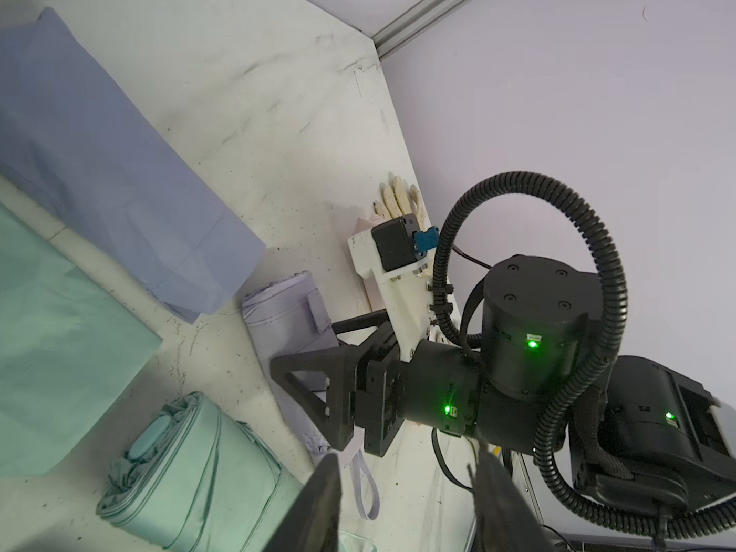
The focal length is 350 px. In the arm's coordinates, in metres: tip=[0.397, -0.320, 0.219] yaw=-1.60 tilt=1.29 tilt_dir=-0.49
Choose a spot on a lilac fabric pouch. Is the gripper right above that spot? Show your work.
Lilac fabric pouch: pixel (15, 87)
Going straight down, the gripper lands at: (132, 491)
Gap right in the image ≈ -0.114 m
Gap up in the image ≈ 0.163 m
Image right, in the arm's axes = (cos(yaw), sin(yaw)) = (cos(-1.60), sin(-1.60)) = (-0.029, -1.000)
Image up, in the arm's axes = (-sin(yaw), cos(yaw)) = (1.000, -0.029)
Move = gap right × image right + gap up × image up = -0.114 × (-0.029, -1.000) + 0.163 × (1.000, -0.029) = (0.166, 0.109) m
New position = tip + move = (0.397, -0.320) + (0.166, 0.109) = (0.563, -0.211) m
Length of the move = √(0.166² + 0.109²) = 0.199 m
Lined up (within 0.02 m)? 0.199 ≥ 0.02, so no
